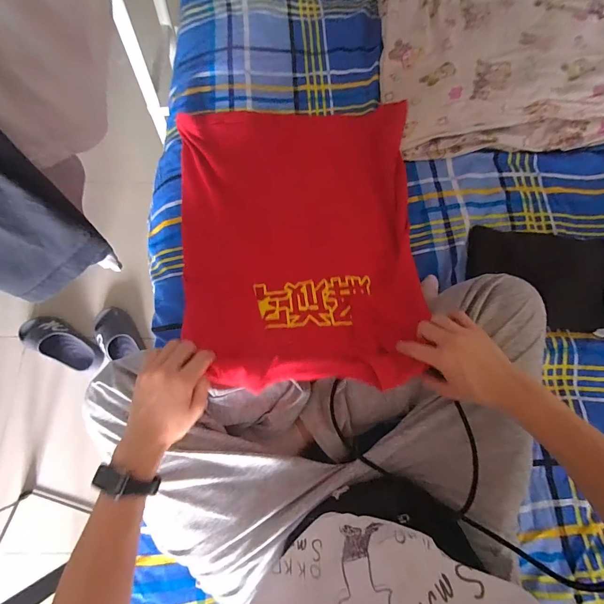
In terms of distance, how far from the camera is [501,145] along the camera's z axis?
0.687m

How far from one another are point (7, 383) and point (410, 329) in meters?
1.215

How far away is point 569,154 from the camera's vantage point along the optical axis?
0.691m

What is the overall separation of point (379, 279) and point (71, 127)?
468mm

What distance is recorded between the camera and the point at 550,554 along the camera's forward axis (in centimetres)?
49.1

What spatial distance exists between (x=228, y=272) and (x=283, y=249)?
11.0cm

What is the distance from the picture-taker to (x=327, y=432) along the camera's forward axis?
1.654 feet

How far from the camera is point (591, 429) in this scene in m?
0.354

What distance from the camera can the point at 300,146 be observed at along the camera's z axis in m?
0.695

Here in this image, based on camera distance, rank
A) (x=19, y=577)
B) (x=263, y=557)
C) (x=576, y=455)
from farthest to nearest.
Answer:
(x=19, y=577)
(x=263, y=557)
(x=576, y=455)

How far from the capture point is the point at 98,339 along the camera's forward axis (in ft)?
3.378

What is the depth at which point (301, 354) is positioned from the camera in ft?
1.583

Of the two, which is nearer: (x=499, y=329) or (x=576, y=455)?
(x=576, y=455)

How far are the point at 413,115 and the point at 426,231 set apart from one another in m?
0.234

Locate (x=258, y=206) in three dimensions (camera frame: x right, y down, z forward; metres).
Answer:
(-0.082, -0.180, 0.639)

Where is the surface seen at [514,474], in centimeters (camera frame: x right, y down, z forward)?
(27.5, 22.4, 43.7)

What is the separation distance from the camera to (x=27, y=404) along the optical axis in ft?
3.349

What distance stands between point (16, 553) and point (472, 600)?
121.1cm

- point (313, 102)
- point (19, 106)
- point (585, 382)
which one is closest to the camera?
point (19, 106)

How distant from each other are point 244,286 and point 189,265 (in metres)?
0.105

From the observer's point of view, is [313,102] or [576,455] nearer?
[576,455]

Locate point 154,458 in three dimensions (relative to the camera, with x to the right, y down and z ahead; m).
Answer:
(-0.168, 0.179, 0.386)
